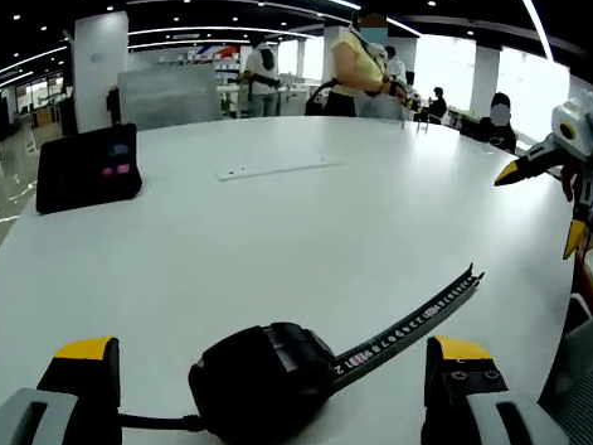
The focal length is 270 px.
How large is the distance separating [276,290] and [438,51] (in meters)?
6.555

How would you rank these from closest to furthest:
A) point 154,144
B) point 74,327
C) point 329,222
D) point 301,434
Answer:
point 301,434 → point 74,327 → point 329,222 → point 154,144

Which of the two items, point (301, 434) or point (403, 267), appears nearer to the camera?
point (301, 434)

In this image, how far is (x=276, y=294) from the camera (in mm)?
264

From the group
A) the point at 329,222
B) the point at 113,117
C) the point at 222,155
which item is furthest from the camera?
the point at 113,117

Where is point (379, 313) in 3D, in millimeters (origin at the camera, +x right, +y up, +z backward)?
(85, -92, -250)

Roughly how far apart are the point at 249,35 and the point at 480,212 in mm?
6859

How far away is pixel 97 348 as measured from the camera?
3.06 inches

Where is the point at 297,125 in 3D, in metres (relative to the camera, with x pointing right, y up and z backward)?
(0.008, 0.383, -1.006)

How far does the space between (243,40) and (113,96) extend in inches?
133.71

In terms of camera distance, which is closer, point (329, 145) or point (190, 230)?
point (190, 230)

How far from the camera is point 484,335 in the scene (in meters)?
0.218

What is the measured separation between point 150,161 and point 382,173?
1.836ft

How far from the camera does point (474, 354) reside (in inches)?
3.15

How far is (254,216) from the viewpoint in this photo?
0.391 m

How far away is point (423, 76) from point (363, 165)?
6179 millimetres

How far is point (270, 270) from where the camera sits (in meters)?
0.295

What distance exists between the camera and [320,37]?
5.501 meters

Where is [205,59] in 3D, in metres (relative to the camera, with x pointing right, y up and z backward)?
(-2.065, 3.796, -5.116)

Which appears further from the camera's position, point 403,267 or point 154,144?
point 154,144

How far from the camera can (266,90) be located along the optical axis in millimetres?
2877

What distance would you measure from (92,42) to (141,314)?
19.051 feet

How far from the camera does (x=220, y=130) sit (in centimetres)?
86.1
